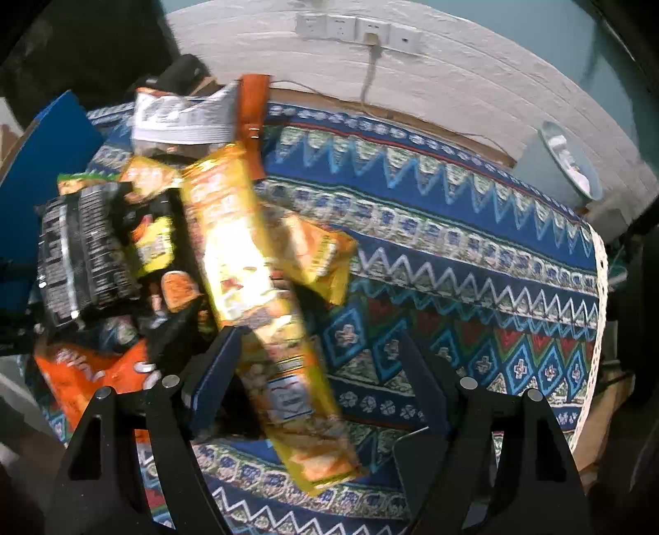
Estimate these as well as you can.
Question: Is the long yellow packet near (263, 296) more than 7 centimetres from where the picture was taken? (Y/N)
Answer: Y

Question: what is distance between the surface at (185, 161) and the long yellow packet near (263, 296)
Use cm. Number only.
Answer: 14.0

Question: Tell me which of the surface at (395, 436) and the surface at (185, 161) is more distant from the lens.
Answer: surface at (185, 161)

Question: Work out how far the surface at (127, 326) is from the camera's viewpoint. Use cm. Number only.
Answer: 16.2

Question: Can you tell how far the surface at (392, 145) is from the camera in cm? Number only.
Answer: 18.3

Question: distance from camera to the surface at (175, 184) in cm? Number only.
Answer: 16.4

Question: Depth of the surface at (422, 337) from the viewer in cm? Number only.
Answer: 16.1

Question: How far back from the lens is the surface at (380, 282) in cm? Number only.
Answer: 17.3

